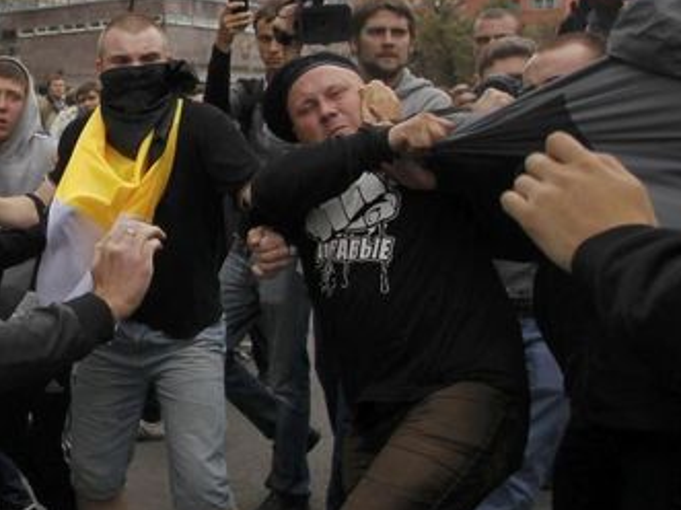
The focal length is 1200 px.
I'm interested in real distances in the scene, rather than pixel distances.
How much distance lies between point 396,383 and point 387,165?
0.49 m

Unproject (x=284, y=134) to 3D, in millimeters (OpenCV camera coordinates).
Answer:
(-153, -326, 3300)

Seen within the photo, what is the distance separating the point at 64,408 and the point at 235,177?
1259 millimetres

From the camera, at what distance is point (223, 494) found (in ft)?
10.8

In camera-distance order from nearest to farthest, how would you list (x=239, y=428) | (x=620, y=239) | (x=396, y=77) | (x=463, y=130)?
(x=620, y=239)
(x=463, y=130)
(x=396, y=77)
(x=239, y=428)

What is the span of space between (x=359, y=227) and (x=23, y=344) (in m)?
0.93

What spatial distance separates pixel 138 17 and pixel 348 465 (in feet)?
5.34

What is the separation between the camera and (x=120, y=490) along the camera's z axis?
3552 mm

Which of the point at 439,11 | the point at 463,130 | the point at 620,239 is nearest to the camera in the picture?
the point at 620,239

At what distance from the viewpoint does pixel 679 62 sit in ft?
6.21

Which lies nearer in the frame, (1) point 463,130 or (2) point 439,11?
(1) point 463,130

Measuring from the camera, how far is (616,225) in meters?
1.48

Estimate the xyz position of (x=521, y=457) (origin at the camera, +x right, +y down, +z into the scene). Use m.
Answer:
(0.41, 0.46, 2.75)

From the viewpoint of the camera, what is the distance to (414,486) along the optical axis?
256cm

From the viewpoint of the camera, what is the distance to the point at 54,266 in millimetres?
3298

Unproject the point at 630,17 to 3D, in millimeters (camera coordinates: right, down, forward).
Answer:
(453, -371, 1948)

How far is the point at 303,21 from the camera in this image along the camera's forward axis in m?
4.91

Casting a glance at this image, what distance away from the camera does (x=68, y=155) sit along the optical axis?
3.72 m

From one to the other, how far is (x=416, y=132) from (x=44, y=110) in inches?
393

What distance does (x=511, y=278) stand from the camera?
407 cm

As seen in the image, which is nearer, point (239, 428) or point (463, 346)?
point (463, 346)

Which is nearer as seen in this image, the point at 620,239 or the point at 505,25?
the point at 620,239

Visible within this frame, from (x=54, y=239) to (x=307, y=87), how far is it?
2.74ft
